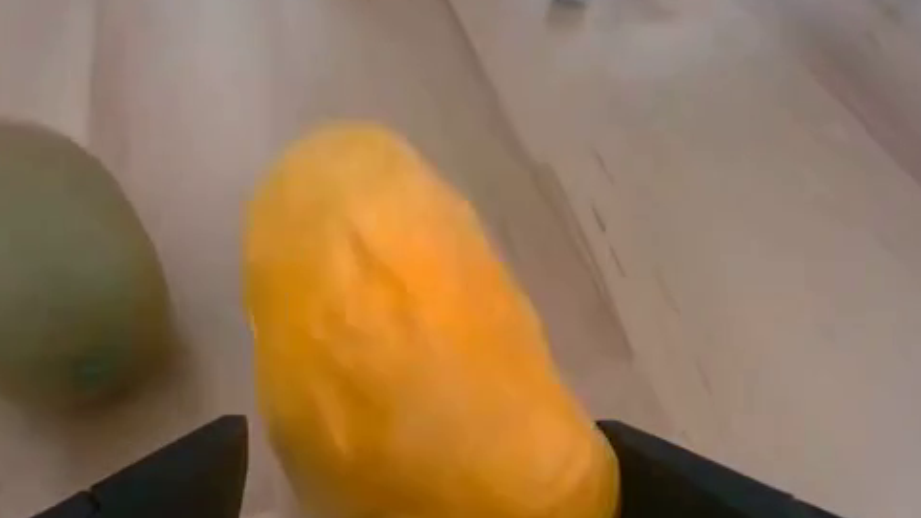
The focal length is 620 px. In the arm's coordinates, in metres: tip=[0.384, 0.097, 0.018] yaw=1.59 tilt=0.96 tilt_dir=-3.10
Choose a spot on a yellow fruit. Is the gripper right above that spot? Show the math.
Yellow fruit: at (415, 369)
Where the gripper would land: (432, 439)
Gap right in the picture: about -0.004 m
Gap up in the picture: about -0.003 m
Picture right, in the arm's axes = (cos(yaw), sin(yaw)) = (cos(1.59), sin(1.59)) = (-0.019, 1.000)
Picture up, in the arm's axes = (-sin(yaw), cos(yaw)) = (-1.000, -0.019)
Move = gap right * picture right + gap up * picture up = -0.004 * (-0.019, 1.000) + (-0.003) * (-1.000, -0.019) = (0.003, -0.004) m
Target = tip + move = (0.384, 0.097) + (0.003, -0.004) = (0.387, 0.093) m
Distance to move = sqrt(0.003^2 + (-0.004)^2) = 0.005 m
Lined up (within 0.02 m)? 0.005 < 0.02, so yes
